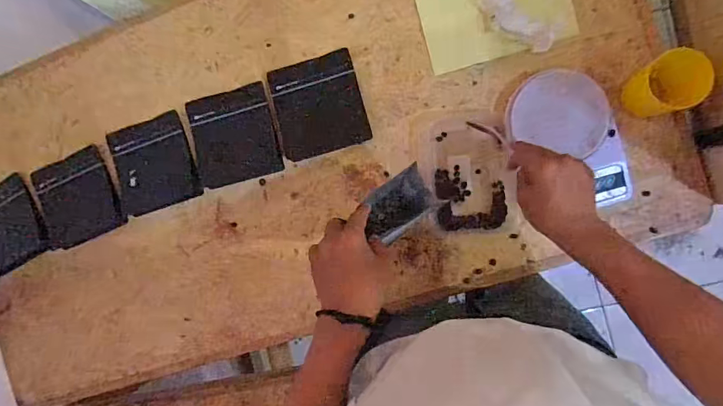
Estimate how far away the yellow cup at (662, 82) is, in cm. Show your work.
Edges: (620, 94), (714, 72)
Actual size ≈ 12.3 cm
Size in pixels = √((714 - 620)² + (94 - 72)²) = 97 px
Focal length ≈ 440 px
Depth = focal length · actual size / size in pixels = 440 · 12.3 / 97 = 55.8 cm
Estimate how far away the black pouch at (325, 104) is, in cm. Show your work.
Edges: (304, 60), (330, 152)
Actual size ≈ 14.7 cm
Size in pixels = √((330 - 304)² + (152 - 60)²) = 96 px
Depth = focal length · actual size / size in pixels = 440 · 14.7 / 96 = 67.4 cm
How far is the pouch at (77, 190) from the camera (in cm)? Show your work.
Edges: (60, 159), (91, 238)
Actual size ≈ 14.5 cm
Size in pixels = √((91 - 60)² + (238 - 159)²) = 85 px
Depth = focal length · actual size / size in pixels = 440 · 14.5 / 85 = 75.1 cm
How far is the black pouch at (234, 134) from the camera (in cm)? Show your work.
Edges: (221, 92), (244, 180)
Actual size ≈ 14.6 cm
Size in pixels = √((244 - 221)² + (180 - 92)²) = 91 px
Depth = focal length · actual size / size in pixels = 440 · 14.6 / 91 = 70.6 cm
